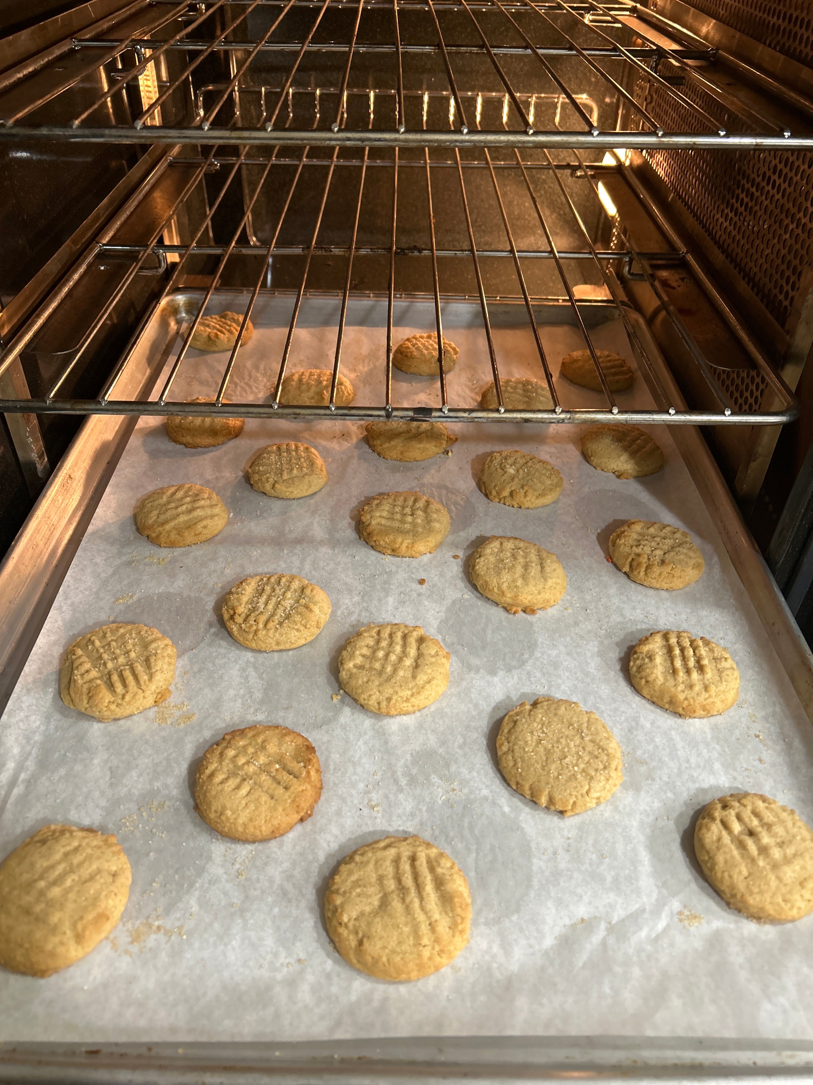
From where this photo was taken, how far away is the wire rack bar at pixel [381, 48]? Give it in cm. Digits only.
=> 64.6
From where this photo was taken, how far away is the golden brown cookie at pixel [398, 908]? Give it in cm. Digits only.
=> 45.6
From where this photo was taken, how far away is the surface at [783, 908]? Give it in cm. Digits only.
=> 45.8
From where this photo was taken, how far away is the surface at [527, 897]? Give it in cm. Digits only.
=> 46.8
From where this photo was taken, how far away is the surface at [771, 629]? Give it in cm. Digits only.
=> 56.6
